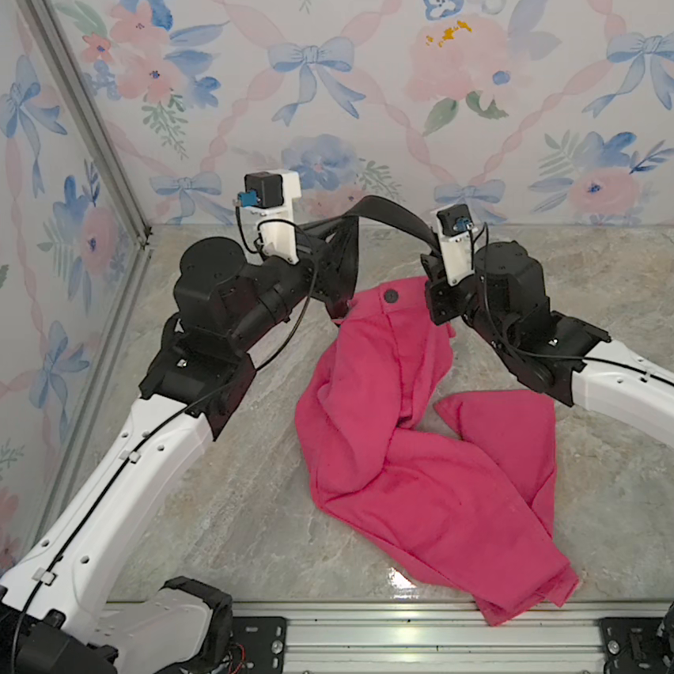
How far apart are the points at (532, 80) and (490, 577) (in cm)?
77.9
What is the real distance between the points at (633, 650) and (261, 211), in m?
0.711
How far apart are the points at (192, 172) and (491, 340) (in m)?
0.769
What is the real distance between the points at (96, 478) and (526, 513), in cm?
58.5
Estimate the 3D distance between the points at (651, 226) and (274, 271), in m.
0.944
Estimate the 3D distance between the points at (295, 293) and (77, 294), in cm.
63.0
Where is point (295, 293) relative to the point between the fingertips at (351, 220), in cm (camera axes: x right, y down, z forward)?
-5.3, 8.3, -7.3
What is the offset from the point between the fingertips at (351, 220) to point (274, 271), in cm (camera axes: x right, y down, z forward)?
-7.3, 6.2, -8.0
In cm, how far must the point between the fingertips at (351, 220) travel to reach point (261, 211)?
13.5
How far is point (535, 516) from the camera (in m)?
0.826
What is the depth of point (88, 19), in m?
0.926
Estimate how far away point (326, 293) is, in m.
0.615
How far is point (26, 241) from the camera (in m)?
0.890
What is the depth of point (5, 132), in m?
0.842
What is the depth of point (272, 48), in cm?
97.0
